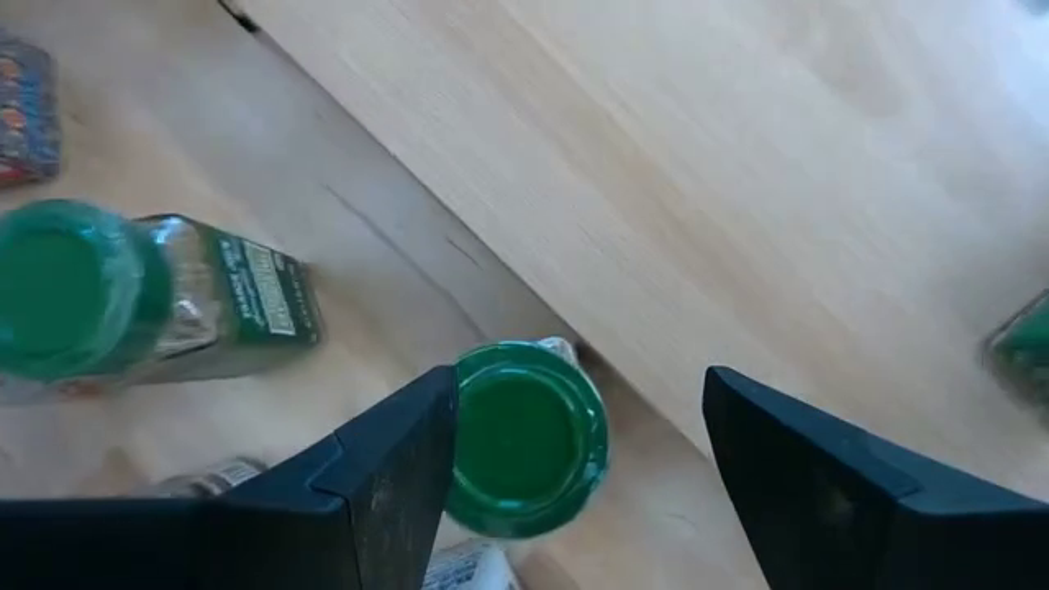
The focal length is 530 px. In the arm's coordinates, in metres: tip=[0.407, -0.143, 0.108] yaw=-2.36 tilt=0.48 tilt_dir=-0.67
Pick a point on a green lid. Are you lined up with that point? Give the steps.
Green lid: at (86, 272)
Where the gripper would land: (578, 383)
Gap right in the image ~ -0.119 m
Gap up in the image ~ 0.025 m
Image right, in the arm's axes = (cos(yaw), sin(yaw)) = (cos(-2.36), sin(-2.36)) = (-0.710, -0.704)
Image up, in the arm's axes = (-sin(yaw), cos(yaw)) = (0.704, -0.710)
Move = gap right * image right + gap up * image up = -0.119 * (-0.710, -0.704) + 0.025 * (0.704, -0.710) = (0.102, 0.066) m
Target = tip + move = (0.407, -0.143) + (0.102, 0.066) = (0.509, -0.077) m
Distance to move = sqrt(0.102**2 + 0.066**2) = 0.121 m
Lined up (within 0.02 m)? 0.121 >= 0.02, so no
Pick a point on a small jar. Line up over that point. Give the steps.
Small jar: at (148, 300)
Where the gripper would land: (578, 383)
Gap right in the image ~ -0.106 m
Gap up in the image ~ 0.019 m
Image right, in the arm's axes = (cos(yaw), sin(yaw)) = (cos(-2.36), sin(-2.36)) = (-0.710, -0.704)
Image up, in the arm's axes = (-sin(yaw), cos(yaw)) = (0.704, -0.710)
Move = gap right * image right + gap up * image up = -0.106 * (-0.710, -0.704) + 0.019 * (0.704, -0.710) = (0.089, 0.061) m
Target = tip + move = (0.407, -0.143) + (0.089, 0.061) = (0.496, -0.082) m
Distance to move = sqrt(0.089**2 + 0.061**2) = 0.108 m
Lined up to begin with (within 0.02 m)? 0.108 >= 0.02, so no
